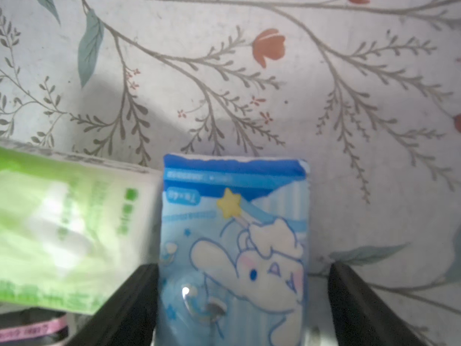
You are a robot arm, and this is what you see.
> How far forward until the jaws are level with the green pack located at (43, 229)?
approx. 7 millimeters
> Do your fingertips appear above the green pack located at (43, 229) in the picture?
no
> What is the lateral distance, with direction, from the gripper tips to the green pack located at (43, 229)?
76 millimeters to the left
